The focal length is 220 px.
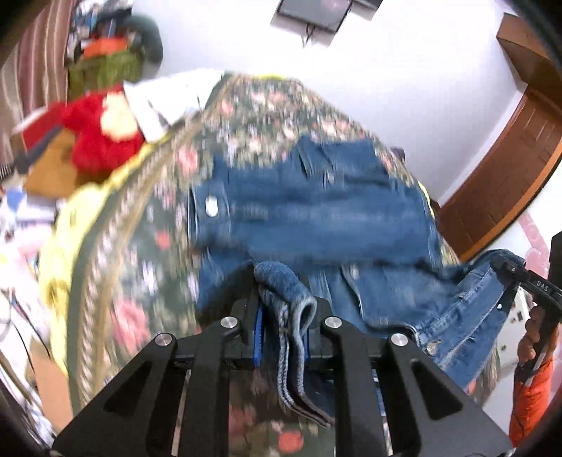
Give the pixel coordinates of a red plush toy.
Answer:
[102,137]

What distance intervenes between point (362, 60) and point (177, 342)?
1.68 meters

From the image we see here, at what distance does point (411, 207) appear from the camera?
1.406 feet

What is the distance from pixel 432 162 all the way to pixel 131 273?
2.31 meters

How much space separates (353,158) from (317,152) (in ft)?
0.28

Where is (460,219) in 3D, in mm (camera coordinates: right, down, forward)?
(1883, -80, 1694)

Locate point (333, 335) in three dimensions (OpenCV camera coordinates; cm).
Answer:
(1.9, 4.0, 7.0)

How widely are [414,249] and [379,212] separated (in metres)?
0.10

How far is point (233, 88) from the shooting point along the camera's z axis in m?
0.58

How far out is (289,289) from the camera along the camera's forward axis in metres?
0.09

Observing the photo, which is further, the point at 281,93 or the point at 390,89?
the point at 390,89

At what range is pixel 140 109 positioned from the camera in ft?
1.25

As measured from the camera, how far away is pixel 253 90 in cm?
61.4

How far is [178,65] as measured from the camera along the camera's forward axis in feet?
3.57

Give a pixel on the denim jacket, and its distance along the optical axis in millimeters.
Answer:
(316,218), 364 millimeters

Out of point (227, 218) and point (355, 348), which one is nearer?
point (355, 348)

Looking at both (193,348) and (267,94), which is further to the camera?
(267,94)

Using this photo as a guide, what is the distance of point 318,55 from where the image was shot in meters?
1.09

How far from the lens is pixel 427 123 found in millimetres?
1383
